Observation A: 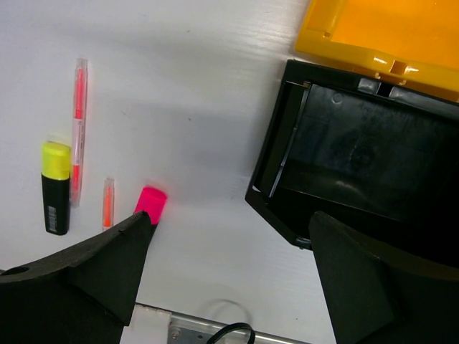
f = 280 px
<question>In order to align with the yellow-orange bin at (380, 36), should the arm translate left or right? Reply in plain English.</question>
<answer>Right.</answer>
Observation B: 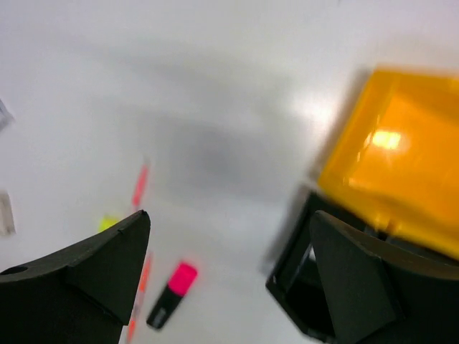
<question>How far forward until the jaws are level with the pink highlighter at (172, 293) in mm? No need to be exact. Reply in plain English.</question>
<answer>About 35 mm, forward only.</answer>
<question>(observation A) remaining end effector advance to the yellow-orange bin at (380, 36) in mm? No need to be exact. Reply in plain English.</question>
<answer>The yellow-orange bin at (380, 36) is 139 mm ahead.</answer>
